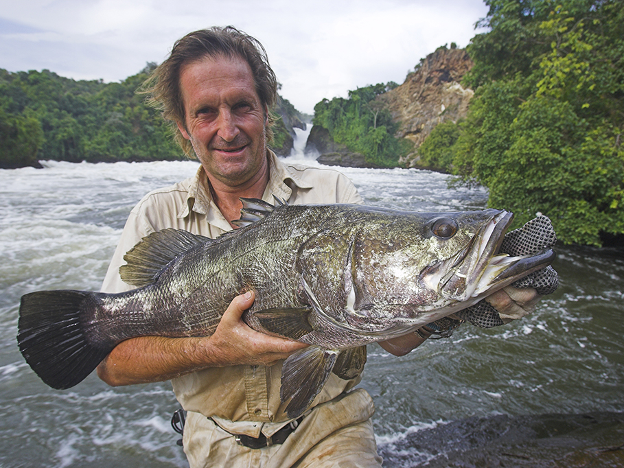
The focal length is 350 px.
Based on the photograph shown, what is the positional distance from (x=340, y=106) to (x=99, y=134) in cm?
3681

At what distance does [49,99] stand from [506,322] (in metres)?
55.9

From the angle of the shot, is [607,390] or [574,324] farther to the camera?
[574,324]

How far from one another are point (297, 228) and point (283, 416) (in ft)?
3.68

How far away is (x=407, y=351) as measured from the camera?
1.93 metres

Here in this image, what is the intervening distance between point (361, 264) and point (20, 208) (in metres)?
16.1

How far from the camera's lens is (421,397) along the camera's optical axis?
3.72 metres

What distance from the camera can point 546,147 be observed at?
792cm

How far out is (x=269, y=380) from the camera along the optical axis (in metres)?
1.96

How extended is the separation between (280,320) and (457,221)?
2.68ft

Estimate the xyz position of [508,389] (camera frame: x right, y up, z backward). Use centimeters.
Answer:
(213, -168, -373)

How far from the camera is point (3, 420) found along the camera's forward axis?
3728 mm

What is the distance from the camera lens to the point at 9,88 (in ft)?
139

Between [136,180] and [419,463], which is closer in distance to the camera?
[419,463]

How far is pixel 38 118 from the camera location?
39263mm

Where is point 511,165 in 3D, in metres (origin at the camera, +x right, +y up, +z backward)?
(5.16, 1.78, -8.89)

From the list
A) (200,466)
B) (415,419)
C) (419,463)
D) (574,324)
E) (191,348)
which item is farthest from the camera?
(574,324)

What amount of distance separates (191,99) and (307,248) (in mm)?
1408

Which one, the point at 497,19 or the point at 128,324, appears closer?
the point at 128,324

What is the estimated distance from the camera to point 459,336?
5045mm

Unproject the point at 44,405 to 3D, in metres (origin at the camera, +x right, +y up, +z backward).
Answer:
(-2.99, -1.93, -4.02)

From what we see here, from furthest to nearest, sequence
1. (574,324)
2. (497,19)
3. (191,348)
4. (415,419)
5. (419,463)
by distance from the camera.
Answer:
(497,19)
(574,324)
(415,419)
(419,463)
(191,348)

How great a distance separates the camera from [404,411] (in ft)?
11.7
